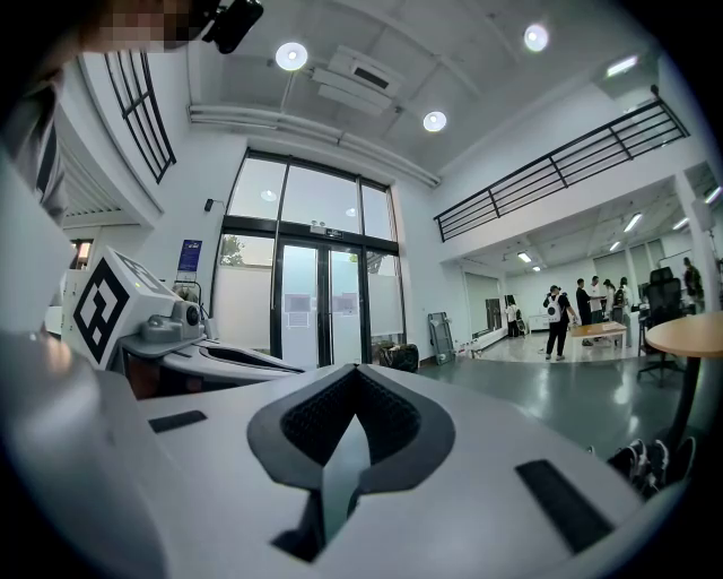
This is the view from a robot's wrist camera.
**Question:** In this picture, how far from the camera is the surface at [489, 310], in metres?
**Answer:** 5.45

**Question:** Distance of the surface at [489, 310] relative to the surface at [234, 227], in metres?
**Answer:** 7.97

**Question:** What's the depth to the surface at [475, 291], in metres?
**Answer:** 5.04

